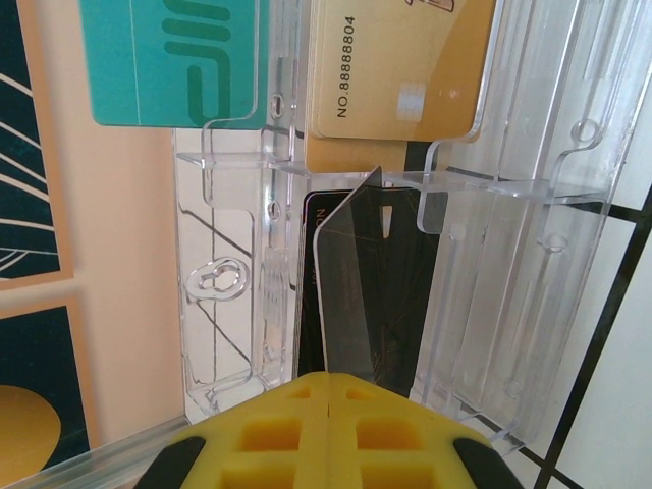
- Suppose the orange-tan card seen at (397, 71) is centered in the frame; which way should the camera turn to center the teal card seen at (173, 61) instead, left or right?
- Left
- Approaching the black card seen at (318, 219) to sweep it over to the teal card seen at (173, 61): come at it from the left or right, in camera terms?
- Right
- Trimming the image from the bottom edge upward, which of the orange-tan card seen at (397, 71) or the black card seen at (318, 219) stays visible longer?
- The orange-tan card
